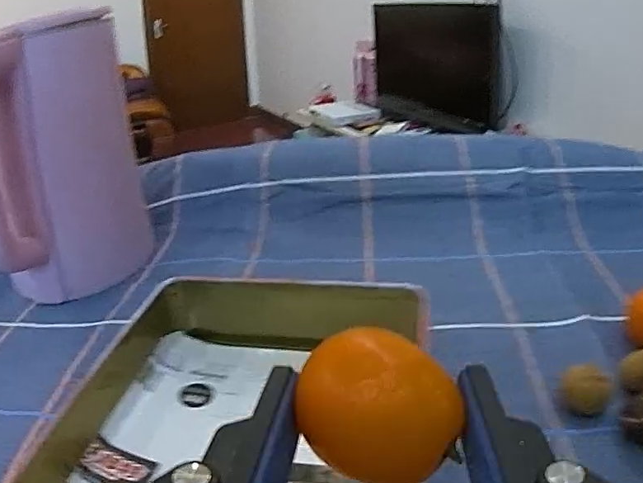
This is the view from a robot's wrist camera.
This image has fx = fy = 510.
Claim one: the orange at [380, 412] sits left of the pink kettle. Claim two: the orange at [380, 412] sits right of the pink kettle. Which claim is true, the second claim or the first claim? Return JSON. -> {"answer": "the second claim"}
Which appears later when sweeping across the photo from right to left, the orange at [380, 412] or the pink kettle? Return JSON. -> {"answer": "the pink kettle"}
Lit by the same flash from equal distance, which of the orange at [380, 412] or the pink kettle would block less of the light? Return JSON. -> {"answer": "the orange"}
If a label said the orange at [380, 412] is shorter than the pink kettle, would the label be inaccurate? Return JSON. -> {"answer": "no"}
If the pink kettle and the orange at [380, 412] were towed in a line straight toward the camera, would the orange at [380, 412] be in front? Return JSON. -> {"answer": "yes"}
